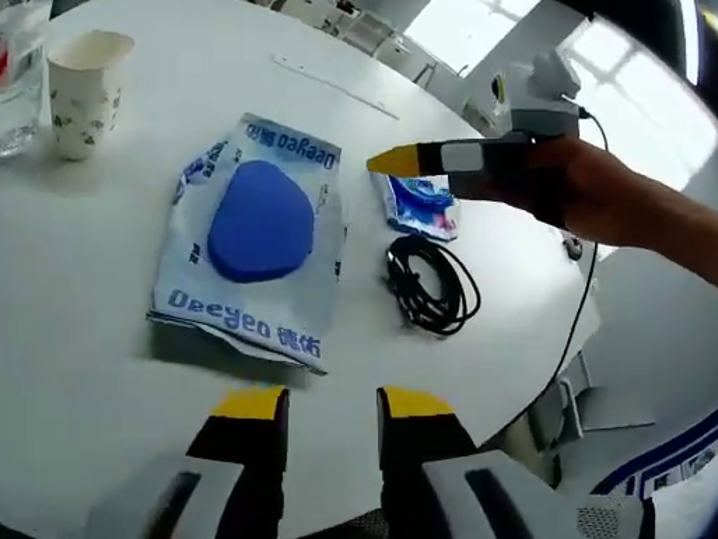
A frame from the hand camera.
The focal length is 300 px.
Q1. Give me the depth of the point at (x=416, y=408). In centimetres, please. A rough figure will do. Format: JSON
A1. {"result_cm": 9}

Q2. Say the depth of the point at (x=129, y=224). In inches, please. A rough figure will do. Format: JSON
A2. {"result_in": 6}

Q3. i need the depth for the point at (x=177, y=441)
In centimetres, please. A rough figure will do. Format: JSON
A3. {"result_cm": 10}

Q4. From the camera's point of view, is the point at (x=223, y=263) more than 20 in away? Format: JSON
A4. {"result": false}

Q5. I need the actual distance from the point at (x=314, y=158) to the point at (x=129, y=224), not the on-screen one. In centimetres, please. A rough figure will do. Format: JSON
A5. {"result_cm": 17}

